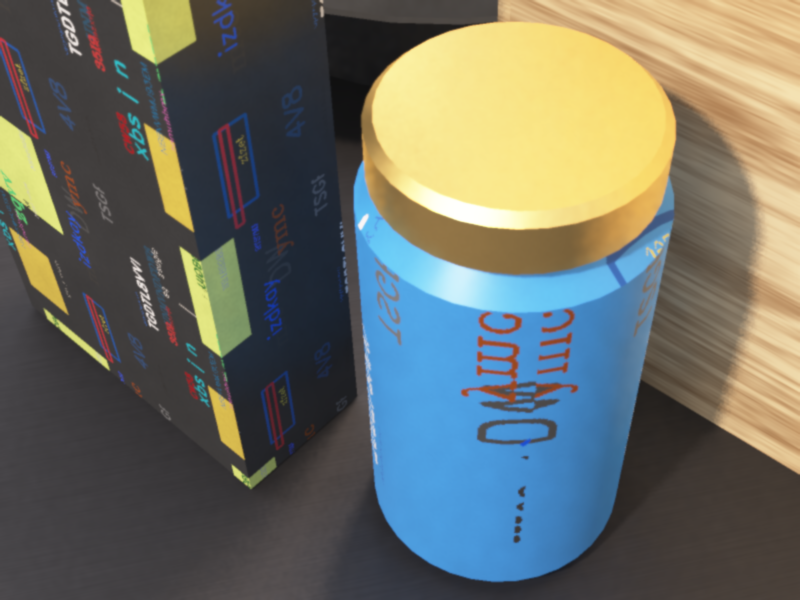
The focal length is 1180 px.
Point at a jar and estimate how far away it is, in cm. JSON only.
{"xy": [508, 288], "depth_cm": 20.3}
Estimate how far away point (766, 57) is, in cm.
23.1
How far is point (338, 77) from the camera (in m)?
0.41
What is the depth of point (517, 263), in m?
0.20
